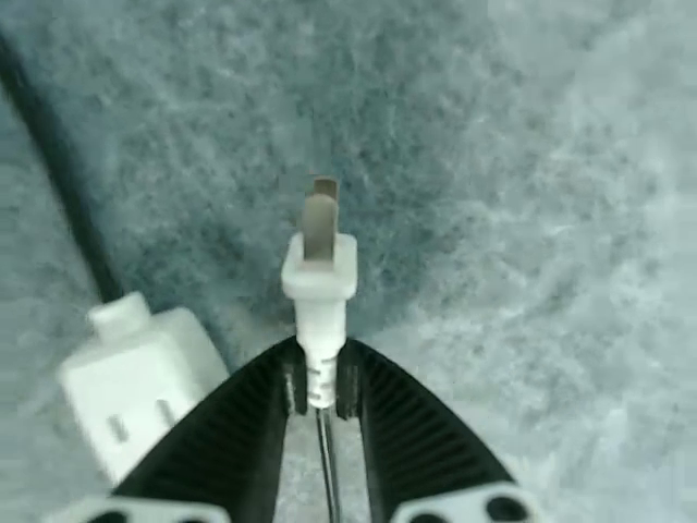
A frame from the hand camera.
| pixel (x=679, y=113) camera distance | 4.4 in. |
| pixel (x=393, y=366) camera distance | 4.6 in. |
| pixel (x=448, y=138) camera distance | 4.4 in. |
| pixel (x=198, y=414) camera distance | 3.8 in. |
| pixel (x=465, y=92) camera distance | 4.2 in. |
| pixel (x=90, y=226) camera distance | 4.4 in. |
